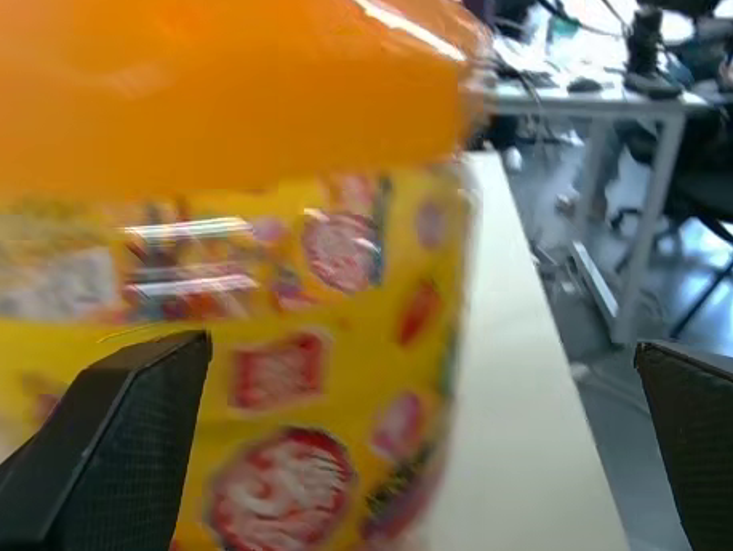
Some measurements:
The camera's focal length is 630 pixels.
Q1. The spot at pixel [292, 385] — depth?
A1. That's 10.6 centimeters.

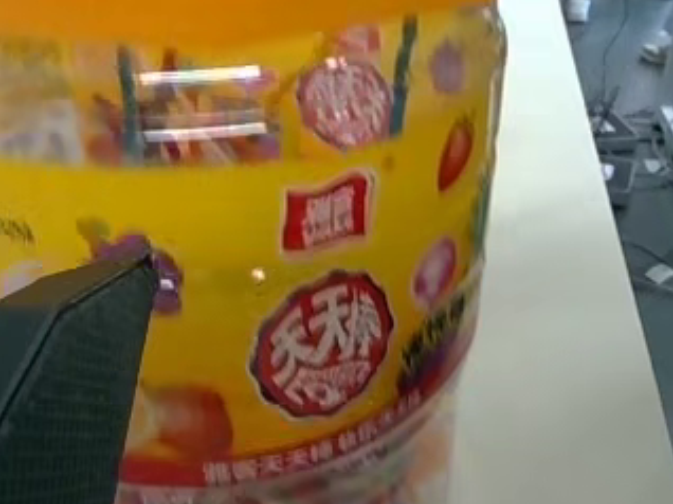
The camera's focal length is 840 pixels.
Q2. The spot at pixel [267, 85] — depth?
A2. That's 11.9 centimeters.

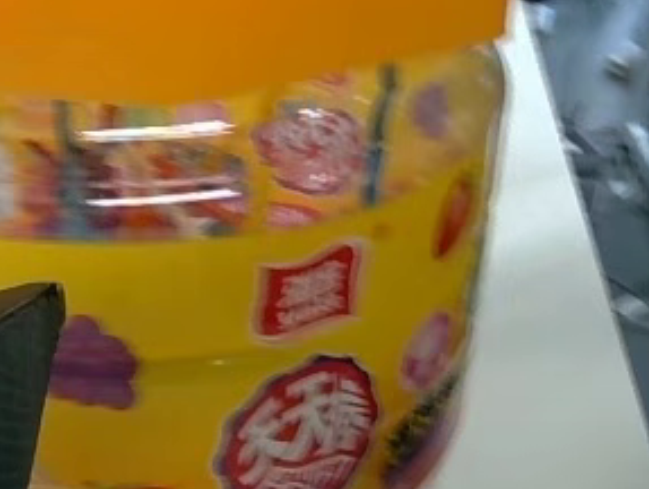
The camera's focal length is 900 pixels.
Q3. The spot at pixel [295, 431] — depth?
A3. That's 12.8 centimeters.

